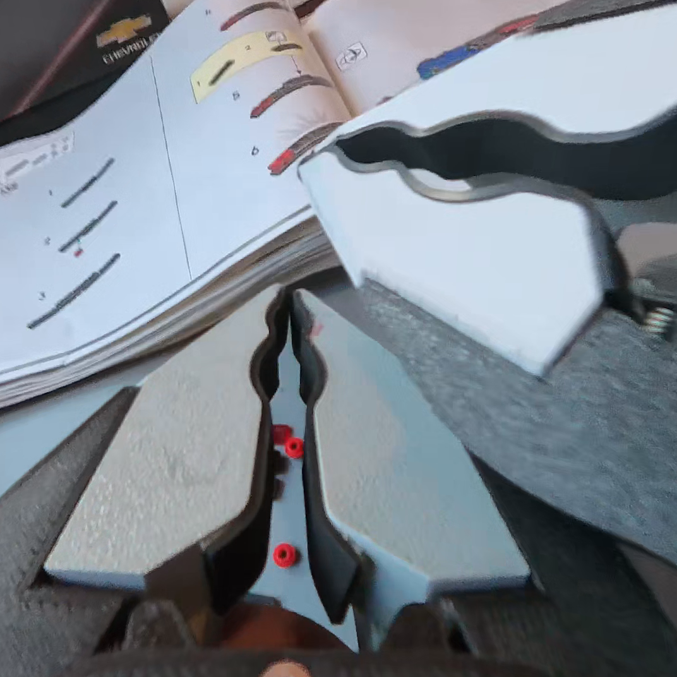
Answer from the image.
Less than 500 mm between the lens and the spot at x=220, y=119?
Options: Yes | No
Yes
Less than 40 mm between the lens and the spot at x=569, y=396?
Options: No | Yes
No
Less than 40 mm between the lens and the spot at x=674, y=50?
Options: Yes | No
No
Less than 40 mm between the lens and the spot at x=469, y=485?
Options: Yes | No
No
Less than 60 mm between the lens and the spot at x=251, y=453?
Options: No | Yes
No
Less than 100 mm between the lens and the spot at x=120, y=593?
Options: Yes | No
Yes
